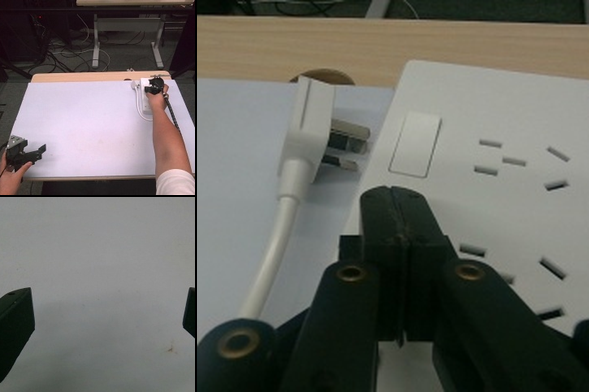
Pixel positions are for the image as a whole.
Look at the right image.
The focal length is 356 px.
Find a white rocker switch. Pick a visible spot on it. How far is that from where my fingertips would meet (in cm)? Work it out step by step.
Where the fingertips would meet: pixel (386, 216), depth ≈ 11.2 cm
White rocker switch: pixel (418, 144), depth ≈ 13.4 cm
Forward = object depth − fingertip depth = 13.4 − 11.2 = 2.2 cm
Right of the fingertips ≈ 1.4 cm
Down from the fingertips ≈ -2.6 cm
Total distance = √(forward² + right² + down²) = √(2.2² + 1.4² + (-2.6)²) = 3.7 cm
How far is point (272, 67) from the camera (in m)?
0.247
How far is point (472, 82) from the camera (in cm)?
15.0
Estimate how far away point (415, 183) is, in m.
0.126
